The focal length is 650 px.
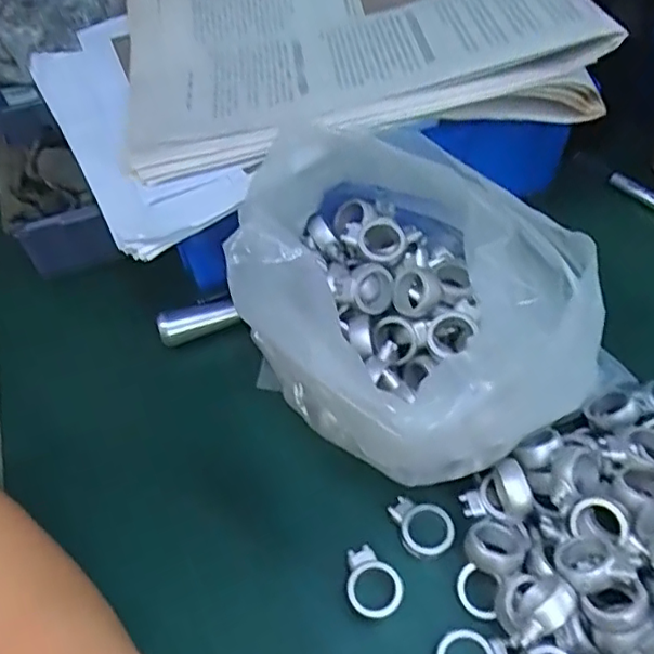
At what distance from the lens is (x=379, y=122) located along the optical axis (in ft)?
1.143

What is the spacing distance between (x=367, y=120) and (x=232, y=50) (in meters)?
0.124

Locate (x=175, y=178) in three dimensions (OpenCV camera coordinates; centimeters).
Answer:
(-8.5, -8.3, 36.2)

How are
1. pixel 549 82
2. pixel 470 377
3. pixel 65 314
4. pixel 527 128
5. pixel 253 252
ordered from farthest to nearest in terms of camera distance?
pixel 65 314 → pixel 527 128 → pixel 549 82 → pixel 253 252 → pixel 470 377

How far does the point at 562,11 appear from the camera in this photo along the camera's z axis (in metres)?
0.358

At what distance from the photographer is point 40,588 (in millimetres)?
260

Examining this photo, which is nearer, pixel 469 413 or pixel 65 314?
pixel 469 413

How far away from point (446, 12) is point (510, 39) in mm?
61

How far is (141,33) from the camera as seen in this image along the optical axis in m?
0.415

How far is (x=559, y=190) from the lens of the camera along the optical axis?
46.6 centimetres

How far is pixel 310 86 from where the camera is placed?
372mm

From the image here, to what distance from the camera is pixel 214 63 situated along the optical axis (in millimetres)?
410

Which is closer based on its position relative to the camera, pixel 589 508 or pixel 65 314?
pixel 589 508

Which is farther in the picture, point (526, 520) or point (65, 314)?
point (65, 314)

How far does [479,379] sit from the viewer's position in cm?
24.2

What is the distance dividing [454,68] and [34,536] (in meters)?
0.314

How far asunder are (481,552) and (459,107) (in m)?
0.230

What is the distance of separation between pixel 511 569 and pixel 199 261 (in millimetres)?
246

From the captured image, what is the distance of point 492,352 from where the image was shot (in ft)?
0.897

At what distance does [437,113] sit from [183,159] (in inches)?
5.66

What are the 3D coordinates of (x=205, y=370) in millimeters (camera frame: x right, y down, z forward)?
(-78, 28, 415)

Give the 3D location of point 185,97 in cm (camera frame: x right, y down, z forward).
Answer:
(-8.6, -13.9, 39.4)

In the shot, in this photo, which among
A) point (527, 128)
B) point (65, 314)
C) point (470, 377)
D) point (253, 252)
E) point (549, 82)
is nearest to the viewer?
point (470, 377)
